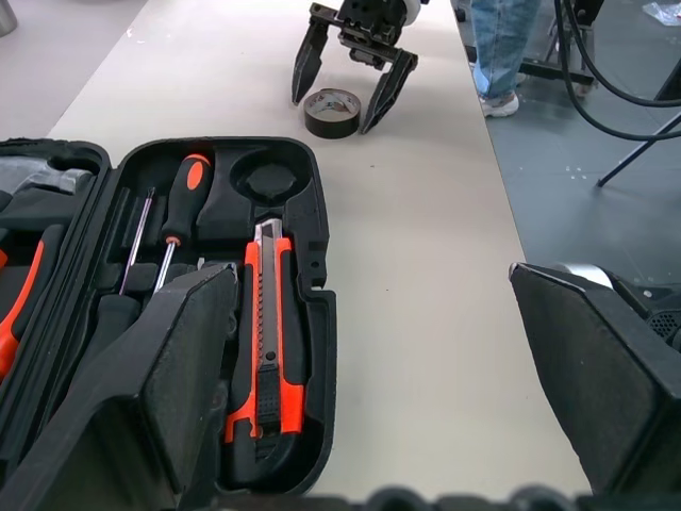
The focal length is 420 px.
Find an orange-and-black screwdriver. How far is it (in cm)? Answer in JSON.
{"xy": [263, 428], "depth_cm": 20.1}
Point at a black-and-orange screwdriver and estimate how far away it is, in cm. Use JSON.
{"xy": [193, 181], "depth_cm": 29.0}
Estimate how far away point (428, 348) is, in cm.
24.7
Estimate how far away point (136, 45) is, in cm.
47.2
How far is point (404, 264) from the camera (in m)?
0.284
